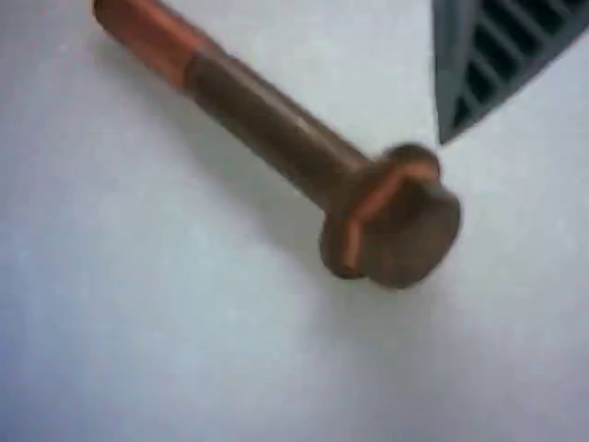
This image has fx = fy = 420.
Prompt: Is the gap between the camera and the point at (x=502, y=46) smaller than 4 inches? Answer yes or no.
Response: Yes.

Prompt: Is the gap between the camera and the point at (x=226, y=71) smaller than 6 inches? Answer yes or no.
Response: Yes.

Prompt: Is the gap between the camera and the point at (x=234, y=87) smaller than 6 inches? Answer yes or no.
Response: Yes.

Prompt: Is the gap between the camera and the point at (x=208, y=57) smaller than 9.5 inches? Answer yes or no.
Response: Yes.

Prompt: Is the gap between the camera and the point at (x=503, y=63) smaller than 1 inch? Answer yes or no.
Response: No.

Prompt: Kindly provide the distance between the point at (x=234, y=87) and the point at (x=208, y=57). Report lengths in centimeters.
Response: 1

